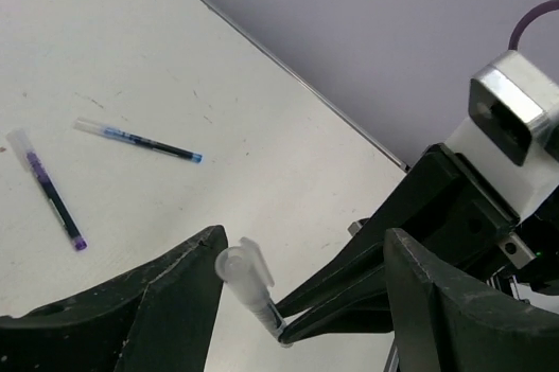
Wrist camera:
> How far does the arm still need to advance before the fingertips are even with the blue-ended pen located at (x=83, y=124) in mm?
260
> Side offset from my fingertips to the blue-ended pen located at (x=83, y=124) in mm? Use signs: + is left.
256
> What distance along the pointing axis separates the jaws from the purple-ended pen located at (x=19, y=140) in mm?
220
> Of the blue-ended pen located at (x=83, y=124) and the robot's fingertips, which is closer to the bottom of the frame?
the robot's fingertips
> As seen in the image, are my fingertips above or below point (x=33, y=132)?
below
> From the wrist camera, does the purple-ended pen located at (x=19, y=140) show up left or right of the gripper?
left
